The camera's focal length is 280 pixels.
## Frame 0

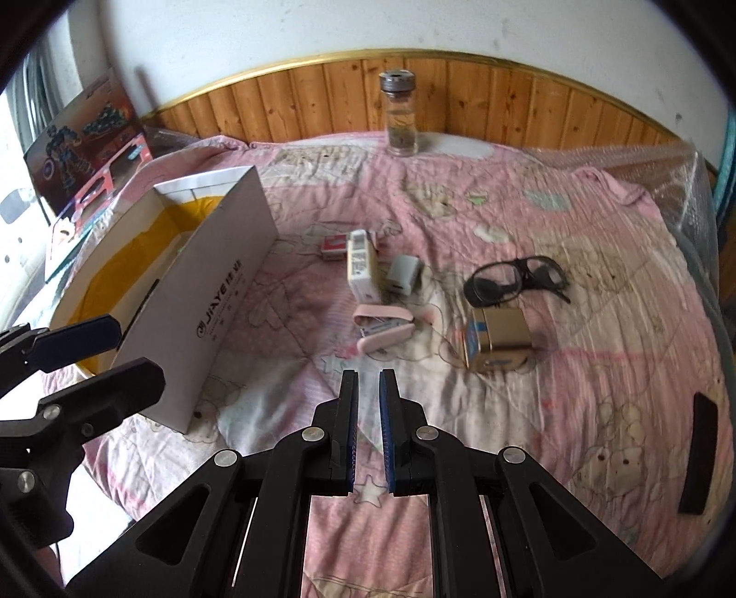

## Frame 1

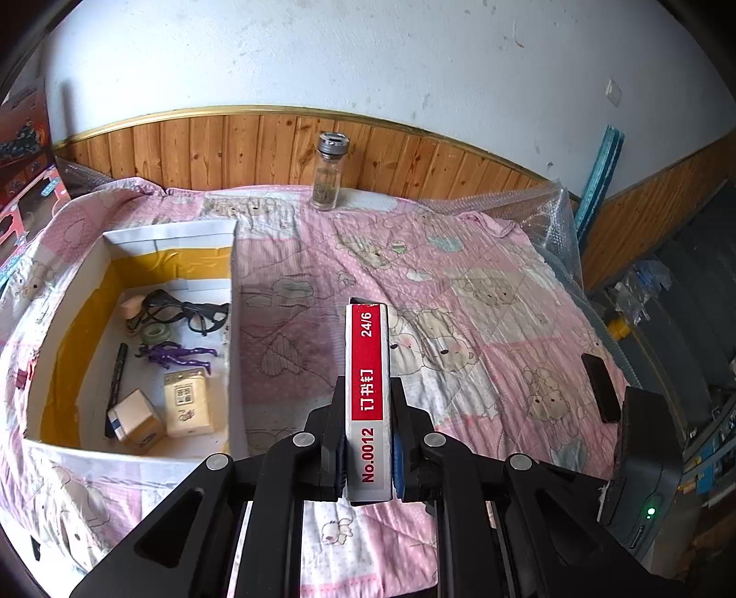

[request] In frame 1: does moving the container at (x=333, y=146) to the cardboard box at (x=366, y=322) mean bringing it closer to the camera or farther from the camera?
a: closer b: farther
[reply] a
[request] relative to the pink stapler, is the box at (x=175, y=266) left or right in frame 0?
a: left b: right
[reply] a
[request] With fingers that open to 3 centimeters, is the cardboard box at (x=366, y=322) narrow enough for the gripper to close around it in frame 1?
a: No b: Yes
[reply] b
